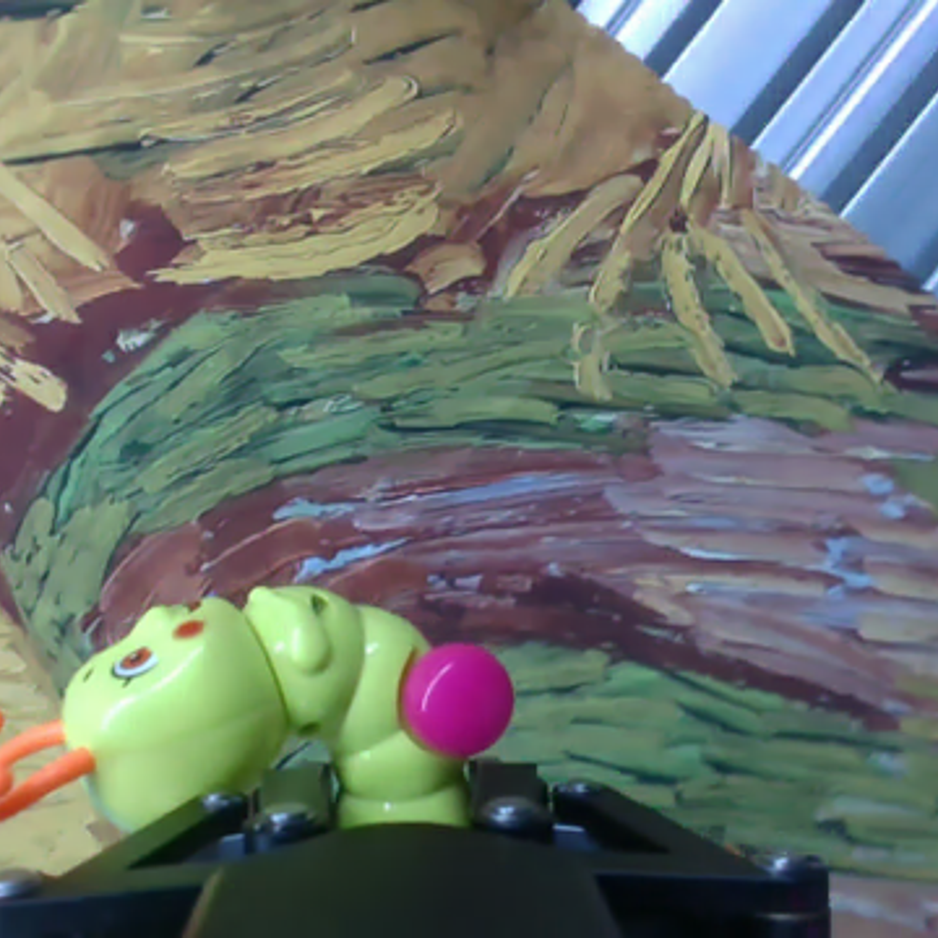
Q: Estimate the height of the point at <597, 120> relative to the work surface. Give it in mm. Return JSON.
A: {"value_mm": 0}
